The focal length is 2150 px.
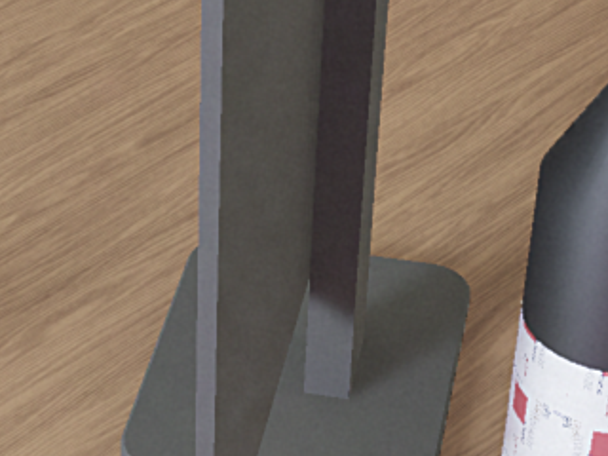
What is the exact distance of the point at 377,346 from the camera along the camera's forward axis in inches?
48.72

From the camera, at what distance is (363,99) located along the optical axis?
1086 mm

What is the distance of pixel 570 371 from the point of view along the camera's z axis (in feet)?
3.297

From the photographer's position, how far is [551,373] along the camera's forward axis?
101.3cm

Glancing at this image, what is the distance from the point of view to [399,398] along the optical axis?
1202 mm

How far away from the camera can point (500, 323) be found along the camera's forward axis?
127.6 cm
